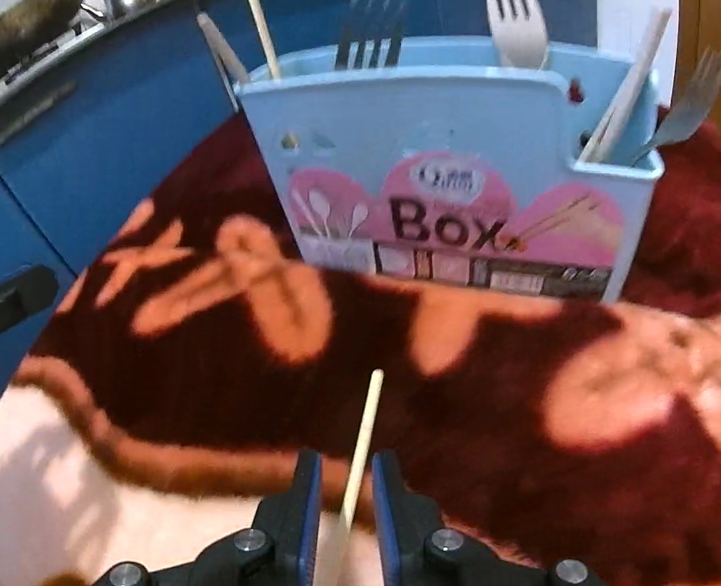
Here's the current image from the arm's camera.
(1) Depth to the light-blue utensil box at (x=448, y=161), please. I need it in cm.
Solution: 15.9 cm
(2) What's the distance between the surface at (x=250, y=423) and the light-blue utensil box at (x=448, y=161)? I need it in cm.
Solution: 14.1 cm
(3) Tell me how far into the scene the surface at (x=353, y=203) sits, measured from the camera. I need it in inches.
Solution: 7.7 in
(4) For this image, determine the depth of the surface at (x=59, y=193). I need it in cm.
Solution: 50.2 cm
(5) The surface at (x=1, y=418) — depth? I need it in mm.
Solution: 209 mm
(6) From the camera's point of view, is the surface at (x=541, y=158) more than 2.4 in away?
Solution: yes
